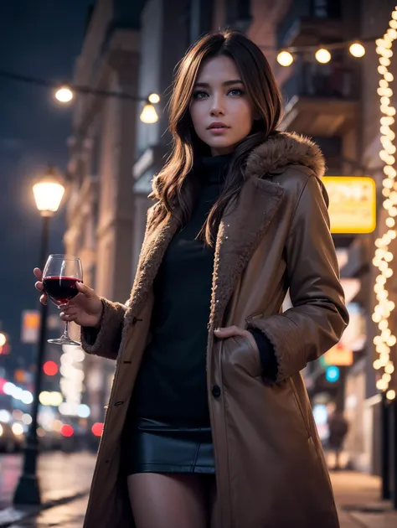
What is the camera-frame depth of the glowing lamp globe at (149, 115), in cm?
1556.2
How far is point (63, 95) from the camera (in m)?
14.961
